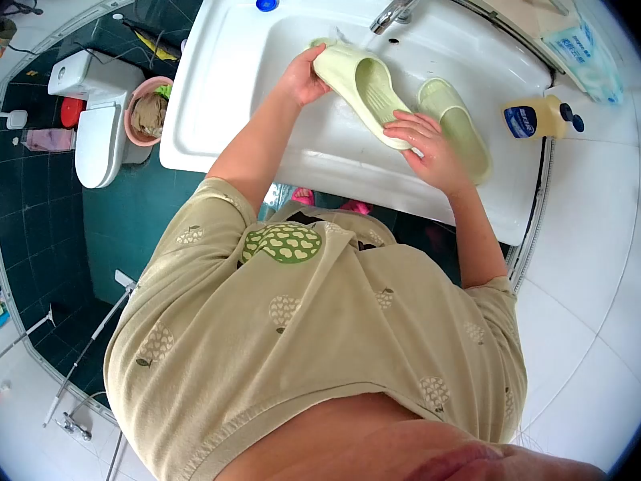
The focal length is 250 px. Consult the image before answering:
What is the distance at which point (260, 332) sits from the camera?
153 millimetres

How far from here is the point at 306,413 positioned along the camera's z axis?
0.12 metres

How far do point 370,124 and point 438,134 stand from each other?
106mm

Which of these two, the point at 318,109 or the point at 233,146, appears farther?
the point at 318,109

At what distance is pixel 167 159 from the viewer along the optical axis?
375 mm

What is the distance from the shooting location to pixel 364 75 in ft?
1.20

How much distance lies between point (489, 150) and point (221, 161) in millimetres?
504

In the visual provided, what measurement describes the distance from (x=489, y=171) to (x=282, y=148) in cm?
41.7

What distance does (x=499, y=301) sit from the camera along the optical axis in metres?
0.27

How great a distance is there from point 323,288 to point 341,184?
244mm

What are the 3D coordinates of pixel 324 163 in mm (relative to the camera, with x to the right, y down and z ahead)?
(7, -130, 404)

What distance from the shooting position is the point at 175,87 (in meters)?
0.33

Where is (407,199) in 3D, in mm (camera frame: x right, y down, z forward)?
(153, -71, 413)

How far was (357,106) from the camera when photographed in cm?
34.0

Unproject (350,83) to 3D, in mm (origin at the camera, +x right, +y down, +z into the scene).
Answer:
(48, -238, 320)

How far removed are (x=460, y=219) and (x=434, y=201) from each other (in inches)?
3.10

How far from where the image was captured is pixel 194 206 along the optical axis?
25.0 cm

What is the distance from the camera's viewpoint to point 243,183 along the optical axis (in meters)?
0.30

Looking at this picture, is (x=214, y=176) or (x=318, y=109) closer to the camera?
(x=214, y=176)

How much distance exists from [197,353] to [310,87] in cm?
40.8
